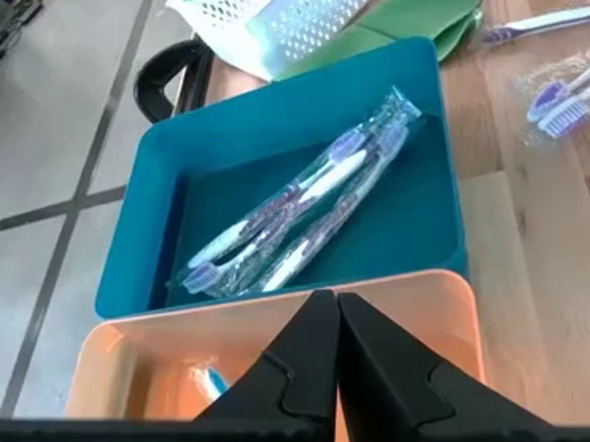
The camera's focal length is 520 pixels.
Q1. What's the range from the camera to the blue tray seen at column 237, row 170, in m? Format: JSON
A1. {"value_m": 0.469}

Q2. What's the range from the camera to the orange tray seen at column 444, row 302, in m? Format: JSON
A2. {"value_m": 0.276}

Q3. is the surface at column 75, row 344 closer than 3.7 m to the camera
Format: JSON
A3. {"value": true}

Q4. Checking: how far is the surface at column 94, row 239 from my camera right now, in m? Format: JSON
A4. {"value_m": 2.064}

